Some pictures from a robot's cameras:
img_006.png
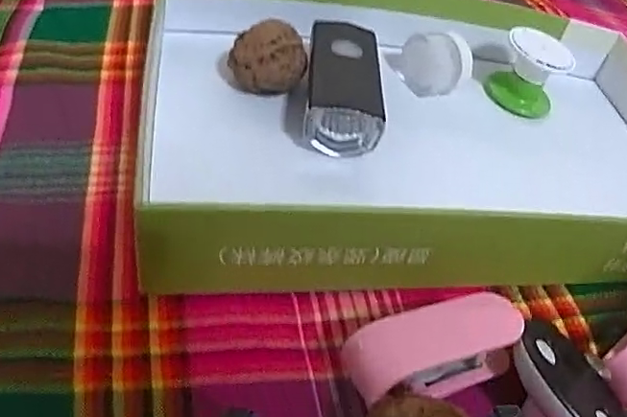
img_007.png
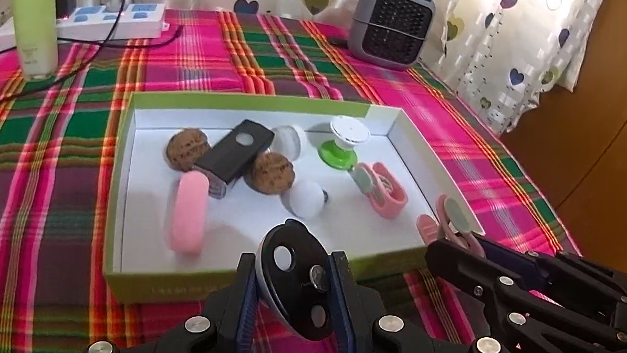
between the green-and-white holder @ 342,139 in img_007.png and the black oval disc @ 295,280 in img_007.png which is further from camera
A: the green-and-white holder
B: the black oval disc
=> A
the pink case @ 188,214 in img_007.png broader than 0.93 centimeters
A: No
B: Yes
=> B
